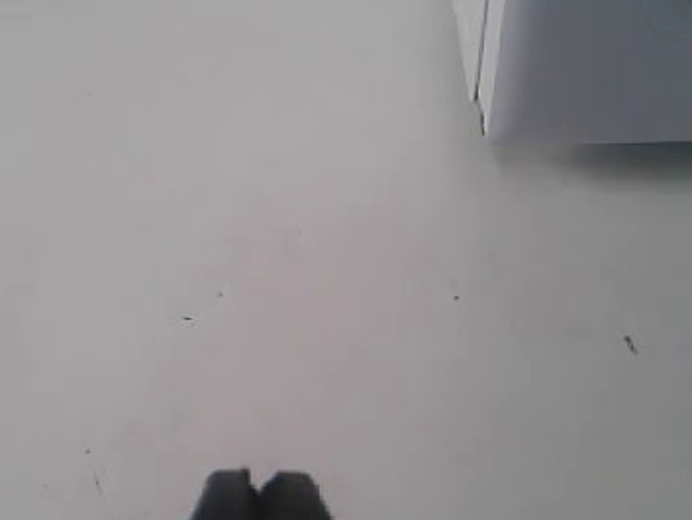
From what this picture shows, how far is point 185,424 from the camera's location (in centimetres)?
28.6

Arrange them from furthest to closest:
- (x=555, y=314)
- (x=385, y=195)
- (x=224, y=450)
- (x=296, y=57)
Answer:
(x=296, y=57) → (x=385, y=195) → (x=555, y=314) → (x=224, y=450)

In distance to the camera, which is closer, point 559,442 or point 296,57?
point 559,442

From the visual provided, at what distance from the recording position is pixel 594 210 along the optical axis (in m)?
0.366

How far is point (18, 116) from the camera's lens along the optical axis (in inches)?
16.28

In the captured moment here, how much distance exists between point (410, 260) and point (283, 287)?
0.047 meters

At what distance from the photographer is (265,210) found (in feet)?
1.196

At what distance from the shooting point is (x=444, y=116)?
16.28 inches

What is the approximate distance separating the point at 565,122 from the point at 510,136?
1.9 cm

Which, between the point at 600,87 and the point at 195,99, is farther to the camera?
the point at 195,99

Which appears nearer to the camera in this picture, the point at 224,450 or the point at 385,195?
the point at 224,450

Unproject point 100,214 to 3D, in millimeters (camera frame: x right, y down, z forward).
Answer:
(-94, -17, 363)

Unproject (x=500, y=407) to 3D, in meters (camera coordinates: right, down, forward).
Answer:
(0.046, 0.044, 0.294)

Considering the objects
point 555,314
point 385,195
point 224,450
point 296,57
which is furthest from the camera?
point 296,57

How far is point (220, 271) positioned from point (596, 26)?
0.488 feet

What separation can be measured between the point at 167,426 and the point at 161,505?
0.028 m

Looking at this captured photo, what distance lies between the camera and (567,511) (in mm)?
268

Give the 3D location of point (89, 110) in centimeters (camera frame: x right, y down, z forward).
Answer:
(-11.2, -6.5, 41.6)

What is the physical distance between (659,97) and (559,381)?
0.111 m

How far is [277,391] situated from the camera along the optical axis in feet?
0.975

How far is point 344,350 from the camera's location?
0.311 m

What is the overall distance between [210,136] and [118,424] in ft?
0.509

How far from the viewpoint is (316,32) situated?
1.530ft
